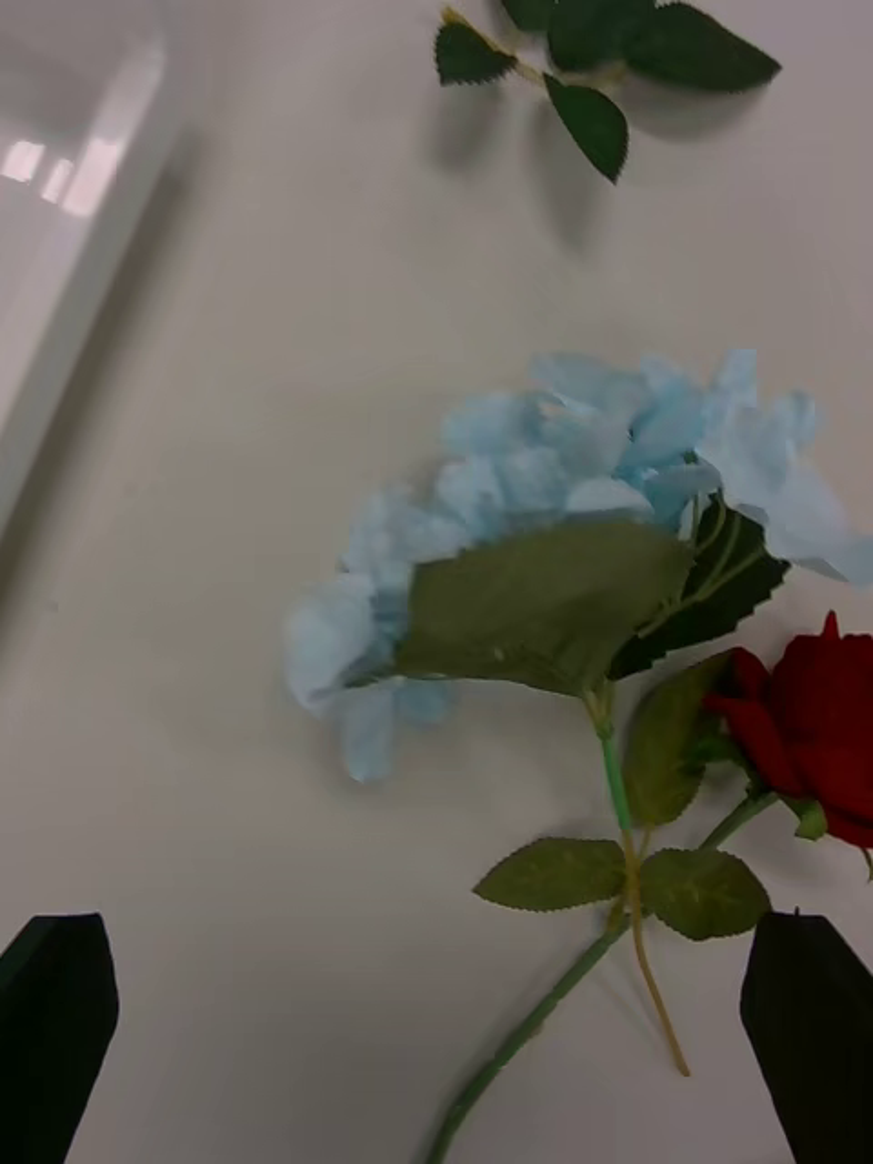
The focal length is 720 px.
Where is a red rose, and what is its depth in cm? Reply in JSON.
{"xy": [813, 721], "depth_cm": 24.5}
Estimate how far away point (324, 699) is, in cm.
25.8
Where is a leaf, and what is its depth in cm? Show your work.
Pixel: (544, 875)
Opposite edges: (488, 873), (622, 873)
Apparent size = 622 - 488 = 134 px
True size ≈ 5.3 cm
Distance from the camera = focal length · true size / apparent size = 720 · 5.3 / 134 = 28.5 cm
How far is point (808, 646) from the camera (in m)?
0.26
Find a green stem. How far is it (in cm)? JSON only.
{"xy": [481, 1081], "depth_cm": 28.0}
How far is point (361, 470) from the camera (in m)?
0.27
